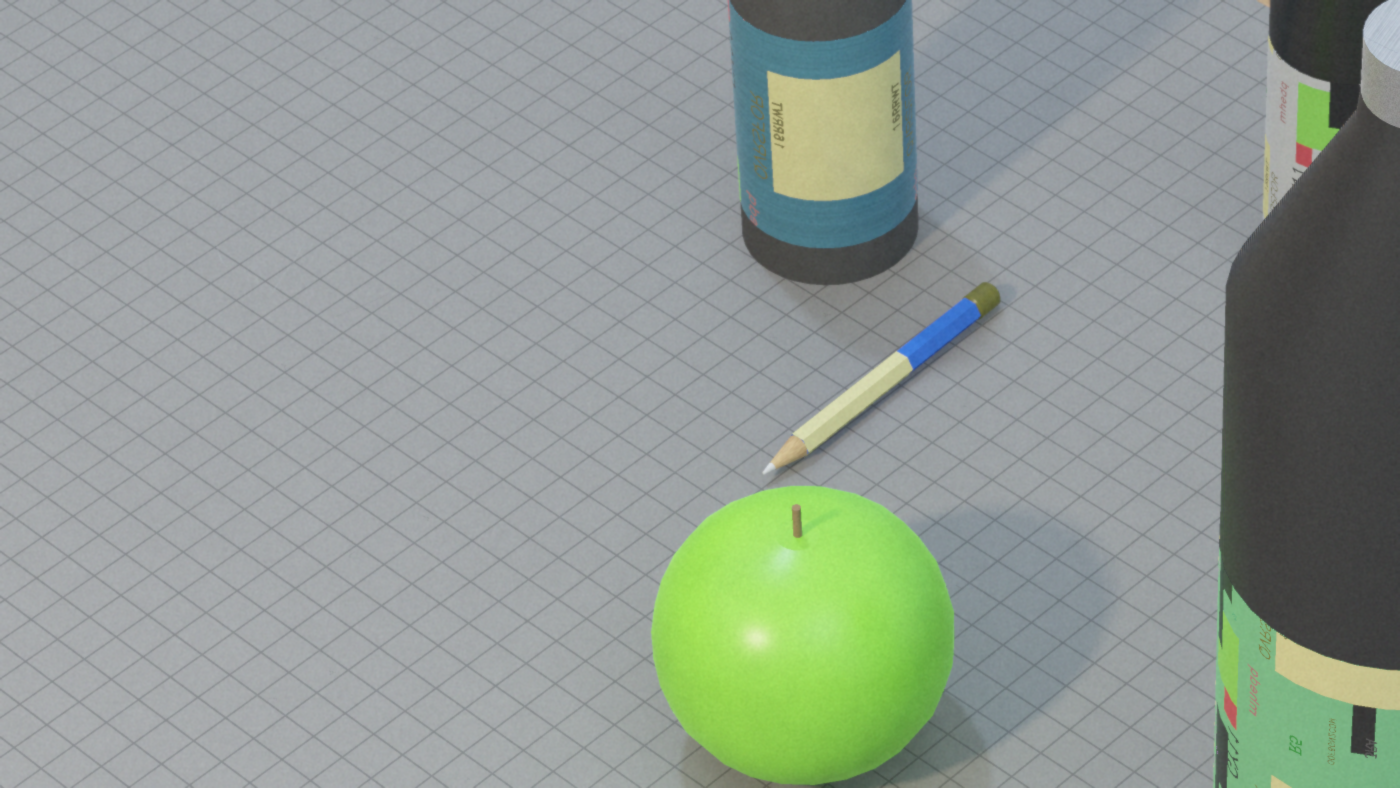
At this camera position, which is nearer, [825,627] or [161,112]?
[825,627]

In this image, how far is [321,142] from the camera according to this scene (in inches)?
62.98

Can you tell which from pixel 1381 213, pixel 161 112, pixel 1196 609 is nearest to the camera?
pixel 1381 213

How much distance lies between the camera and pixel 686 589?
135.5 cm

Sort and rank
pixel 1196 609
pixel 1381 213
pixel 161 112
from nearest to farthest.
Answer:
pixel 1381 213 → pixel 1196 609 → pixel 161 112

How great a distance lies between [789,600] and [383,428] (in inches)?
8.07

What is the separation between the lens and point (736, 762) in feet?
4.466

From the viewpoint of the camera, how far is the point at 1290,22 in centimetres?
145.8

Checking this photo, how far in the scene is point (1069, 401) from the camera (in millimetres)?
1494

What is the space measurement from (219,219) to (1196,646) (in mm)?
350

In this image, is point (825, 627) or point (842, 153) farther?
point (842, 153)

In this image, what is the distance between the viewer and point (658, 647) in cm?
136.5

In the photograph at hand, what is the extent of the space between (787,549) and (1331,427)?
23.4cm

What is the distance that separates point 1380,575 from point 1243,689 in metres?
0.070

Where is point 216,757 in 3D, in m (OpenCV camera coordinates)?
(-0.134, 0.101, 1.406)

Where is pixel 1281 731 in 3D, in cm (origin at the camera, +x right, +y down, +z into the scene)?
(14.0, 8.1, 122.5)

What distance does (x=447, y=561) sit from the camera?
145.8 cm

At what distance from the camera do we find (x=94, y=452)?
1500 millimetres

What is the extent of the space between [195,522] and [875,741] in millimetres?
236

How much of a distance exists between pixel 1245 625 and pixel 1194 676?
0.195 meters

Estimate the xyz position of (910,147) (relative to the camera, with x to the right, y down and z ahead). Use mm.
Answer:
(63, -74, 1523)

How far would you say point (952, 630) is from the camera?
1367 millimetres

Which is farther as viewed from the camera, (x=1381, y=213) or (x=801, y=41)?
(x=801, y=41)
